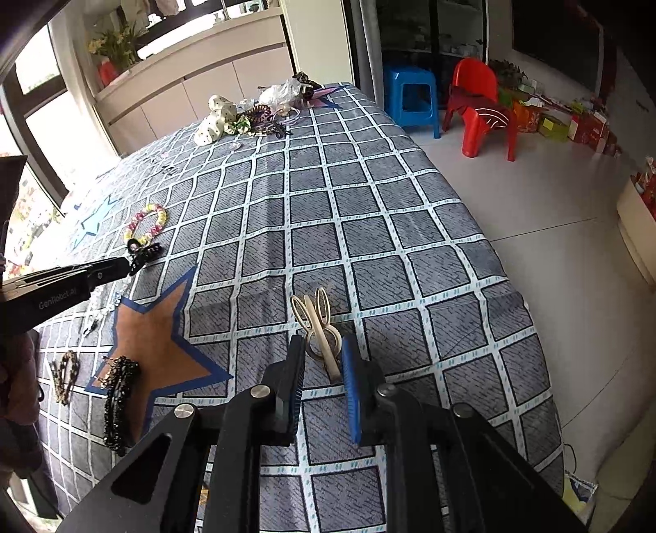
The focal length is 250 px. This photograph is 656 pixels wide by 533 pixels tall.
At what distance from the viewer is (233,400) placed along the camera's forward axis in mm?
67

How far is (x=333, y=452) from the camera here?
107 millimetres

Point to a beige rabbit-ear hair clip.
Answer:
(318, 324)

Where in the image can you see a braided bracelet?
[66,375]

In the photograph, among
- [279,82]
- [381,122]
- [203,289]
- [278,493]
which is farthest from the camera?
[279,82]

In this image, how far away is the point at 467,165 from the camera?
1085 millimetres

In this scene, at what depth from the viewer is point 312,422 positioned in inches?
4.62

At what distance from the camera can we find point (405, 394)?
7.2cm

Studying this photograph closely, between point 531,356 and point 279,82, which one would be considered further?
point 279,82

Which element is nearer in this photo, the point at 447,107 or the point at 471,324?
the point at 471,324

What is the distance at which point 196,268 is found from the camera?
7.47 inches

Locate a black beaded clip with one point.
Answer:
[117, 404]

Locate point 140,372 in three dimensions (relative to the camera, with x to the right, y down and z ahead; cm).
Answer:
(-13.6, 6.9, 14.4)

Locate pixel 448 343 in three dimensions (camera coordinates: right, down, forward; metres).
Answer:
(0.073, 0.036, 0.129)

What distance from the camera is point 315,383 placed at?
0.13m

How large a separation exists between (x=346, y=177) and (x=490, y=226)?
0.94 metres

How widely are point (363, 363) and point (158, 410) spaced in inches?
5.58

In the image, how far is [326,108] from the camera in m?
0.35

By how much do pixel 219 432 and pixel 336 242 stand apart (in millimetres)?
150

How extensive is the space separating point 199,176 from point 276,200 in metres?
0.14

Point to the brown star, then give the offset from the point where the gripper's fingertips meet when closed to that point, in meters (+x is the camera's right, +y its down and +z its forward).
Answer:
(160, 328), offset (-0.124, 0.001, 0.033)
